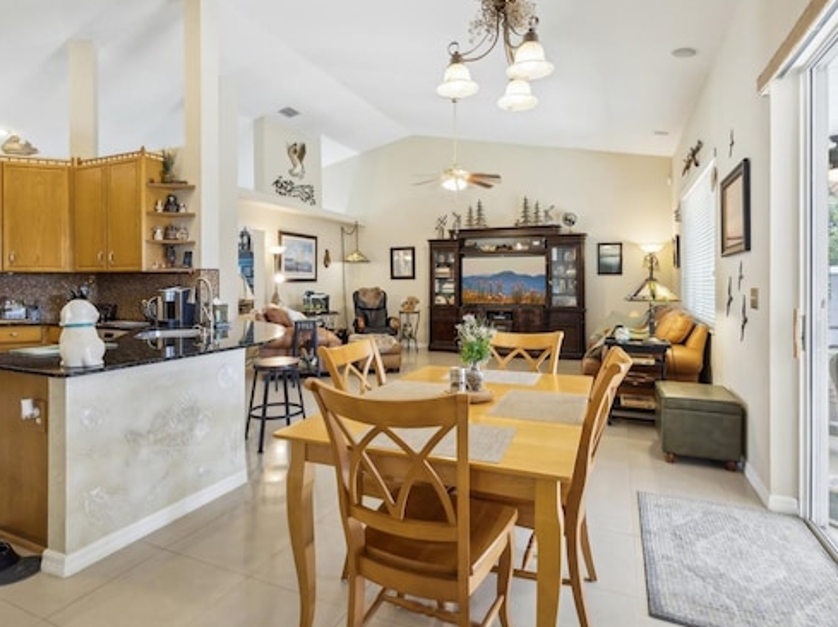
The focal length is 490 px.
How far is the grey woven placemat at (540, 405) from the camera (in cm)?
194.8
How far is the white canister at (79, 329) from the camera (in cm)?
217.0
